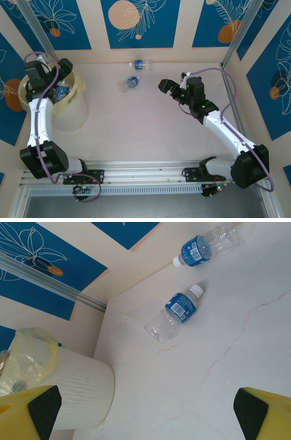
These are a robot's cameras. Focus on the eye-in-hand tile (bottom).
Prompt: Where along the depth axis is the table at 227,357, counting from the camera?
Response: 32.9cm

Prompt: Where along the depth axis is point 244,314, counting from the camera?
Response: 33.4cm

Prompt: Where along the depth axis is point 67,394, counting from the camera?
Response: 44.8cm

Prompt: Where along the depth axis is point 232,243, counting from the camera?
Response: 40.0cm

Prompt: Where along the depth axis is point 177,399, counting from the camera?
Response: 38.0cm

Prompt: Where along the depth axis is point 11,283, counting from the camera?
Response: 68.5cm

